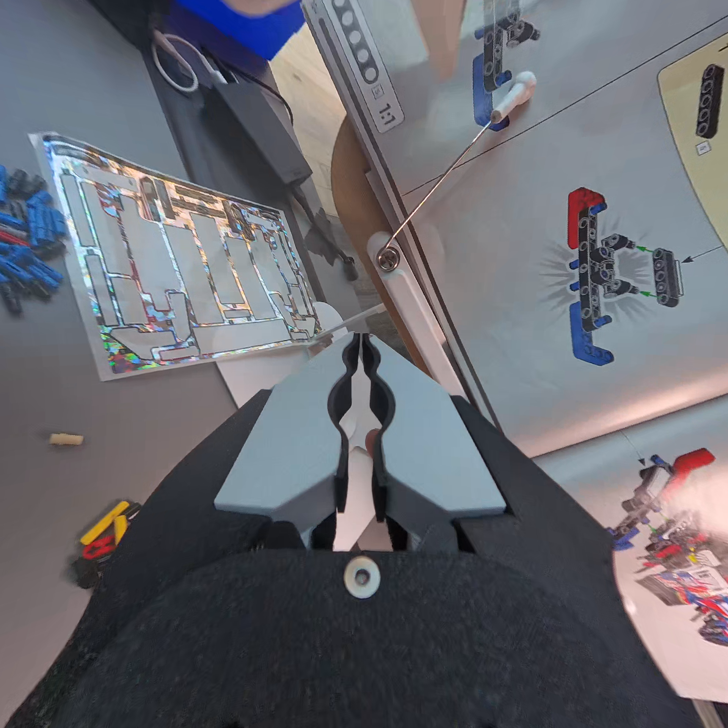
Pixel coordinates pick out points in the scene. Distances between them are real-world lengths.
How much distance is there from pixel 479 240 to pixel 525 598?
14.8 cm

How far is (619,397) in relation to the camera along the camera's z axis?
0.14 meters

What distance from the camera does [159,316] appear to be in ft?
0.71

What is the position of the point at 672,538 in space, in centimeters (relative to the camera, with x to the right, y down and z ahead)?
(15.6, 8.8, 15.4)

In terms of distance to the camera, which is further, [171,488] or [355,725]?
[171,488]

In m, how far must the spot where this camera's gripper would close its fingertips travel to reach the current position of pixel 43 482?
0.18

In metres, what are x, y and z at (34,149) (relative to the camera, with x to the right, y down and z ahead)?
(-0.207, -0.135, 0.192)

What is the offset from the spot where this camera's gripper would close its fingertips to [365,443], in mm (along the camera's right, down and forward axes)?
(1, 95, 159)

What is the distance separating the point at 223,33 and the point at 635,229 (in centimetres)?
49.1

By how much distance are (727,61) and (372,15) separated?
149 millimetres

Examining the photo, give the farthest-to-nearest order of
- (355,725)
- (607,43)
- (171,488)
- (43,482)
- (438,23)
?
(43,482) > (607,43) > (438,23) > (171,488) > (355,725)

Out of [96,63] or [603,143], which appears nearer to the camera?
[603,143]

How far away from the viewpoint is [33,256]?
0.17 metres

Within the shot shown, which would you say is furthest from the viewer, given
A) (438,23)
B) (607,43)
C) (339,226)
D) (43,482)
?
(339,226)

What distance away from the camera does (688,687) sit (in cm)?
21.1

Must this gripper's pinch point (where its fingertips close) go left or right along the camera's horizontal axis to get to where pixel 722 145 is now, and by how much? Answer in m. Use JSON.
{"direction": "right", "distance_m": 0.151}

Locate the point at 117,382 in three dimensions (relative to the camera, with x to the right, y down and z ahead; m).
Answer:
(-0.153, 0.011, 0.189)

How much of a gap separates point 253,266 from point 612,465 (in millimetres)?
303

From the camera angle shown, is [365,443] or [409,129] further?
[365,443]

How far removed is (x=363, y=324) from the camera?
15.82 inches

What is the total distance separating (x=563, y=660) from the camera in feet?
0.14

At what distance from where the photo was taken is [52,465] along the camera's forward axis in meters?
0.16

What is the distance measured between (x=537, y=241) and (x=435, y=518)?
141 mm

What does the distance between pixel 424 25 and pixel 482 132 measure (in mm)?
57

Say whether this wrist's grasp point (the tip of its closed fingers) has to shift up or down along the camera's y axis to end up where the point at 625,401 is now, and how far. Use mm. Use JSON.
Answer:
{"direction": "down", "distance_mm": 32}

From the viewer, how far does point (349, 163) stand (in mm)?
157

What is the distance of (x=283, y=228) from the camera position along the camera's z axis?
34.3 centimetres
